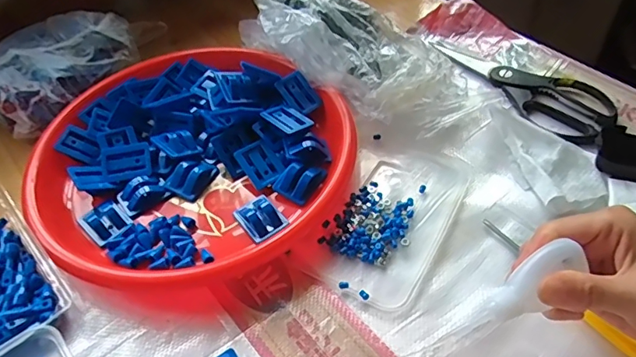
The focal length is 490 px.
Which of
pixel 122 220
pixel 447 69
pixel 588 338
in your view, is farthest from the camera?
pixel 447 69

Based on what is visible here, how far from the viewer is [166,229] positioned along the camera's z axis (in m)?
0.43

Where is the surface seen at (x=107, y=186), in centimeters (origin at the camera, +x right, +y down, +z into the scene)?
(-19.6, 0.7, 46.5)

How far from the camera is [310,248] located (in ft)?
1.37

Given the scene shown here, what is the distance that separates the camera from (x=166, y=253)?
0.42 m

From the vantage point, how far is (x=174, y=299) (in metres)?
0.39

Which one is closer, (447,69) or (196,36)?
(447,69)

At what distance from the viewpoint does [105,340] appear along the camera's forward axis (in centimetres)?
38.2

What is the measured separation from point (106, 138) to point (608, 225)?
440 mm

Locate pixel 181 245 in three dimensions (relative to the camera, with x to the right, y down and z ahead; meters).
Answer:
(-0.115, 0.057, 0.420)

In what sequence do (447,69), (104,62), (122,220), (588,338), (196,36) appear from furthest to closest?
(196,36), (104,62), (447,69), (122,220), (588,338)

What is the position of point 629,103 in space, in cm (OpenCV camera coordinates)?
(33.4, -8.1, 51.9)

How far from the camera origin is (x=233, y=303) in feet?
1.29

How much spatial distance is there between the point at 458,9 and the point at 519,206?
0.31 metres

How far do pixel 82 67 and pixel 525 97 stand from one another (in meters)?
0.48

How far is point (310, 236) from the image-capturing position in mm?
424

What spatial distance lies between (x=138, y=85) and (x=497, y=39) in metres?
0.42

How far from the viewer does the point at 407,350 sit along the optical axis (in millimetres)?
357

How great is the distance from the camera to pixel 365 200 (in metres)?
0.44

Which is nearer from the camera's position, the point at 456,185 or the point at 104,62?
the point at 456,185

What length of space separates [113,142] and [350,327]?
29.8 cm

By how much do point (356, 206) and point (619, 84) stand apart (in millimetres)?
344

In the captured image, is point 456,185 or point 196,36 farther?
point 196,36
